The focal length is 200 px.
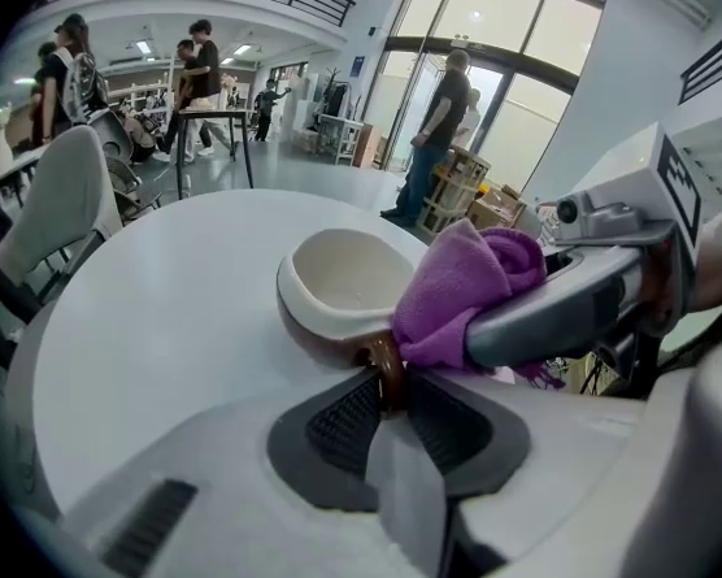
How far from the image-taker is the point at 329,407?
0.074 m

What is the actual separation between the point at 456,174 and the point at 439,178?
198mm

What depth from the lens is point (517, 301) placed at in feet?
0.232

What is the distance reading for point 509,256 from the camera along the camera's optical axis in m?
0.082

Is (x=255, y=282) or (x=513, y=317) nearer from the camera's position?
(x=513, y=317)

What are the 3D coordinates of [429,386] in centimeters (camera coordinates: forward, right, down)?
(8.9, 3.2, 4.9)

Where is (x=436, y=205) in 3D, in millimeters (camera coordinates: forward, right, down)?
(1955, 829, -923)

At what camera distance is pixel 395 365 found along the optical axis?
10.8cm

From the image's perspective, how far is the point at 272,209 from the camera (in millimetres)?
290

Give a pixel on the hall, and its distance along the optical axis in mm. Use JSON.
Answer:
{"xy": [439, 111], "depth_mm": 1194}

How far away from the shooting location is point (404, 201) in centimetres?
209.3

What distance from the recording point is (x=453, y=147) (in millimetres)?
1529

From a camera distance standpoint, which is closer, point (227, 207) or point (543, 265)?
point (543, 265)

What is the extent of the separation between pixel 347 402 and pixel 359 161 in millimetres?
3947

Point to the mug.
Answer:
(339, 291)

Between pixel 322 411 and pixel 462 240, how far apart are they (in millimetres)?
95

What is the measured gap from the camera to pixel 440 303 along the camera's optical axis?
8.7 cm

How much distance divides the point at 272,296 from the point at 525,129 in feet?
12.784

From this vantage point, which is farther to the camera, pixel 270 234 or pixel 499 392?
pixel 270 234
